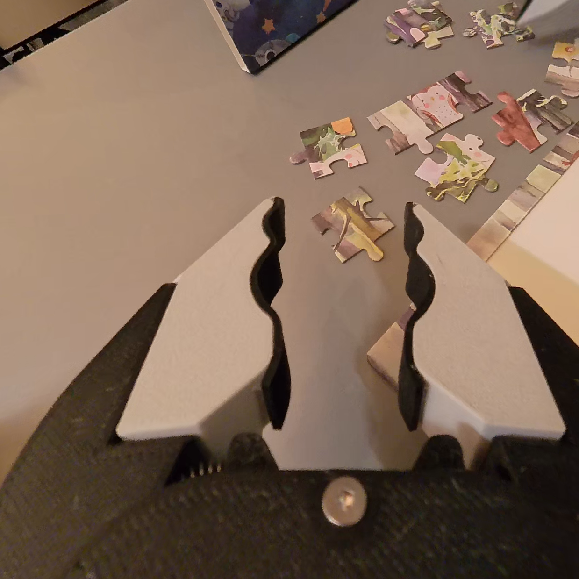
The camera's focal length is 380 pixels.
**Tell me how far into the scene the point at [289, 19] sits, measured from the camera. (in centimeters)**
about 22.3 cm

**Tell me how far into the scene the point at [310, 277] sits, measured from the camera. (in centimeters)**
about 19.2 cm

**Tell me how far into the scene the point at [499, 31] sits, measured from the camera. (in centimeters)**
about 20.5 cm

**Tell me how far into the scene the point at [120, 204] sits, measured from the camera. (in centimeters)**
about 23.0 cm

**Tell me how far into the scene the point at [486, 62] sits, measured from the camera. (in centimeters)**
about 20.1 cm

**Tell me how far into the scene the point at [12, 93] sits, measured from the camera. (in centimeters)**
about 27.7 cm

